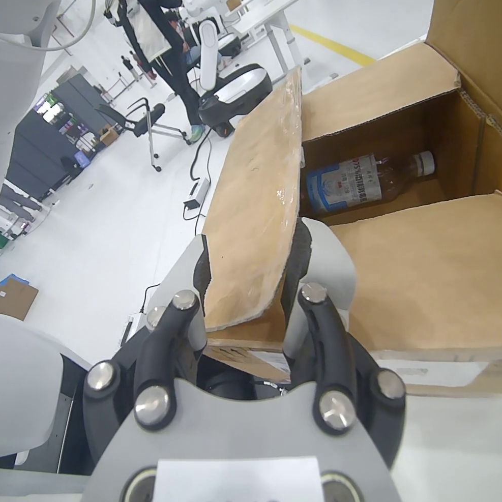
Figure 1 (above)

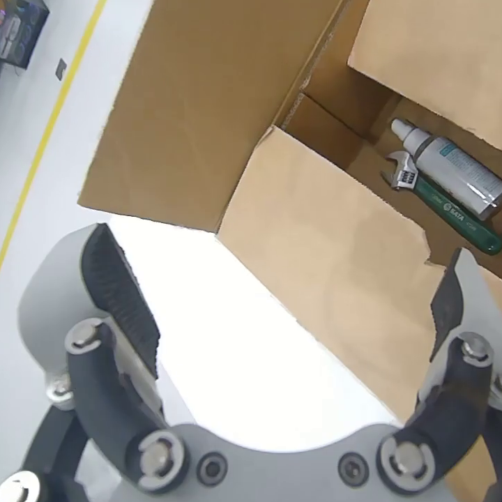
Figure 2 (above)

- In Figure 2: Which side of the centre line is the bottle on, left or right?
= right
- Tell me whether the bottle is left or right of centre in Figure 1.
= right
